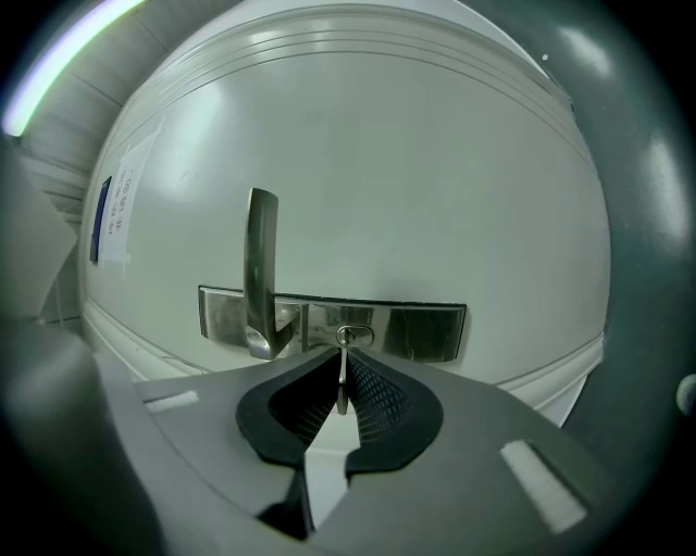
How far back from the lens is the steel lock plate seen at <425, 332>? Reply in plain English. Looks like 143 mm.
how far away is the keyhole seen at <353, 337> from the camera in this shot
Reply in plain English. That's 147 mm.
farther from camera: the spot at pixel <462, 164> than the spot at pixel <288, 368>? Yes
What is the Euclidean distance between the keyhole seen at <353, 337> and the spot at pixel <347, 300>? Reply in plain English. Close to 36 mm.
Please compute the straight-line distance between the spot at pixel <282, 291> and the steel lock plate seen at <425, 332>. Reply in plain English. Roughly 143 mm in a straight line.
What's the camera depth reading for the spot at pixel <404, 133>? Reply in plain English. It's about 139 mm away.
